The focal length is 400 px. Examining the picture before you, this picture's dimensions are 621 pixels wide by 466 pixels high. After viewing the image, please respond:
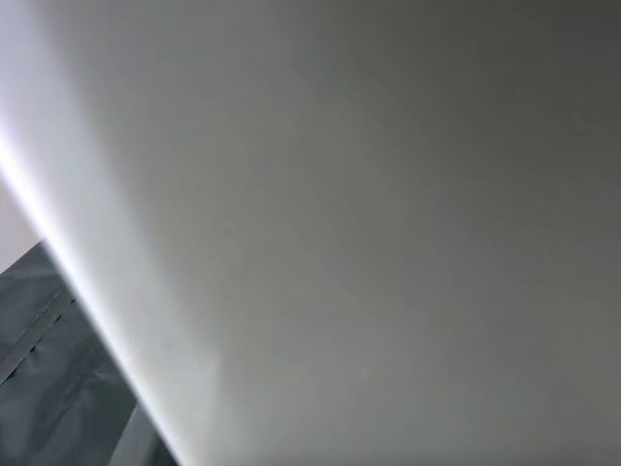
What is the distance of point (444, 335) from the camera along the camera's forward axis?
65 millimetres

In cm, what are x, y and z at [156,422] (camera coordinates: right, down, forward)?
(-2.7, 3.3, 6.8)

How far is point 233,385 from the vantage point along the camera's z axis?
69 mm

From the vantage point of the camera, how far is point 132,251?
69 millimetres

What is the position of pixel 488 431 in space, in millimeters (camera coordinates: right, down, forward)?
(29, 34, 67)

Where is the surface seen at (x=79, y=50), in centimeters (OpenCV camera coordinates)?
(-3.8, -2.9, 6.2)

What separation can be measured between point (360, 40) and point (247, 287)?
4.2cm

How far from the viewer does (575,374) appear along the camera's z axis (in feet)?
0.208

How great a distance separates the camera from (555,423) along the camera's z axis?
0.066 meters

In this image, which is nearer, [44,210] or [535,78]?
[535,78]

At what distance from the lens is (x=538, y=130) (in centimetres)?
5.3

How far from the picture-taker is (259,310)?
68 mm

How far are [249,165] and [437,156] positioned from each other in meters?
0.028

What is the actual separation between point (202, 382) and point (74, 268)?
0.106ft

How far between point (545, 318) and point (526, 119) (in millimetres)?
31

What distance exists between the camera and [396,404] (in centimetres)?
6.7

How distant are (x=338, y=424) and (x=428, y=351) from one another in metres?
0.019

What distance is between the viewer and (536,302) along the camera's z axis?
0.061m

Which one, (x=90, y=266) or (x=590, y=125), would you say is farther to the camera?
(x=90, y=266)
